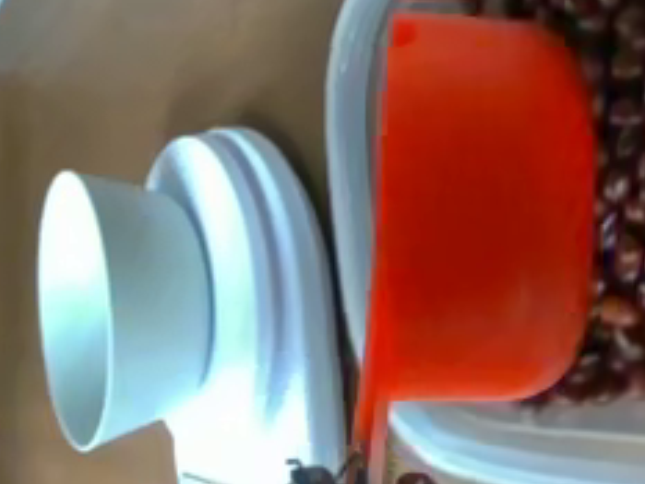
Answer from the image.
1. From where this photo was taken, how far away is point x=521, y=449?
It's roughly 0.171 m from the lens.
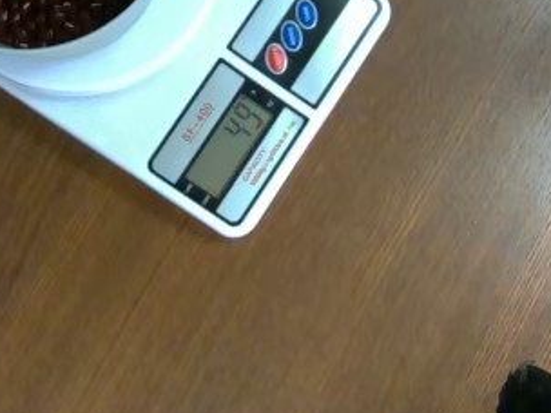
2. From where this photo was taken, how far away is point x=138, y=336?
It's roughly 0.305 m from the lens.
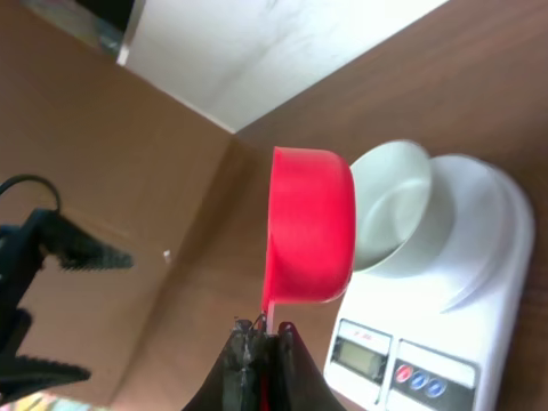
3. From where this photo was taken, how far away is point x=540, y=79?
It's roughly 0.327 m from the lens.
